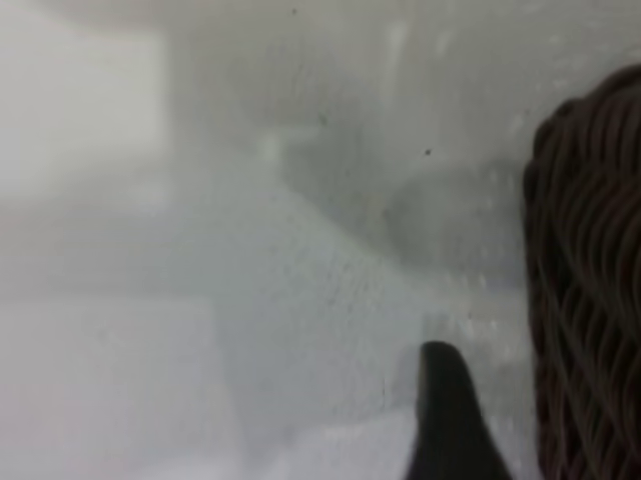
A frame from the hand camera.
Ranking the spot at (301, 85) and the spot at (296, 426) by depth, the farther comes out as the spot at (296, 426).
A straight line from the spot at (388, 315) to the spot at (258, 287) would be 0.035 metres long.
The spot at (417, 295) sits 0.161 metres from the camera.
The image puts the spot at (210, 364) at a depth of 0.152 metres.
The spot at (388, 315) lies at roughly 0.160 metres from the camera.
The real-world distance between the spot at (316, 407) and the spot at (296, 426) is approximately 0.007 metres.
